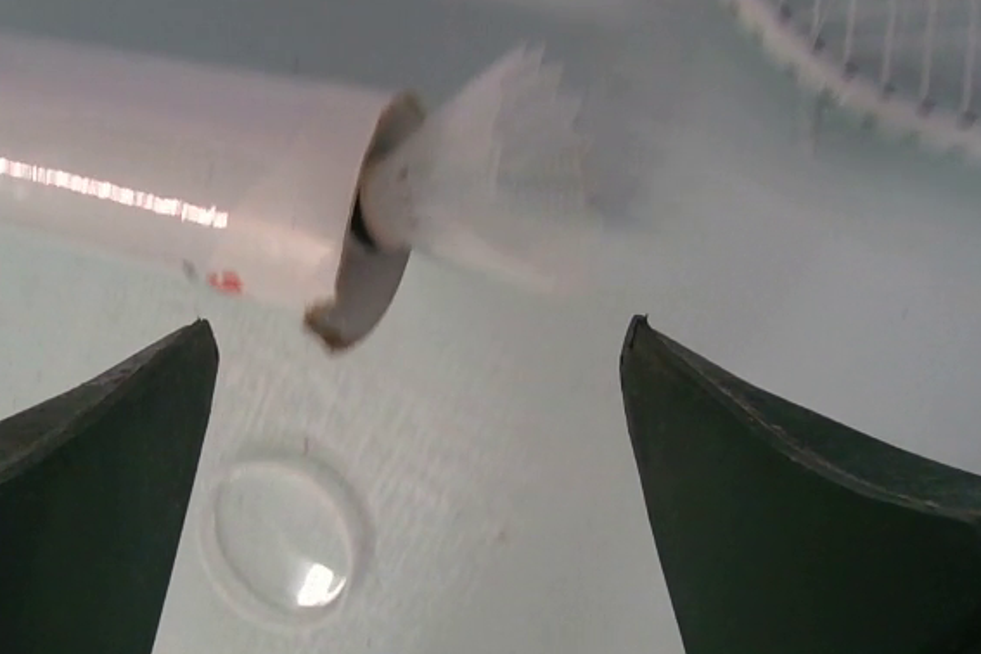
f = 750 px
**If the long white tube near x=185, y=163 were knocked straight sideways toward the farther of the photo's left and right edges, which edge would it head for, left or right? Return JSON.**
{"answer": "right"}

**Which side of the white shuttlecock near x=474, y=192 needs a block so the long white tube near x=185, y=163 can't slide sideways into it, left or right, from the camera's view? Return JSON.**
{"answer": "left"}

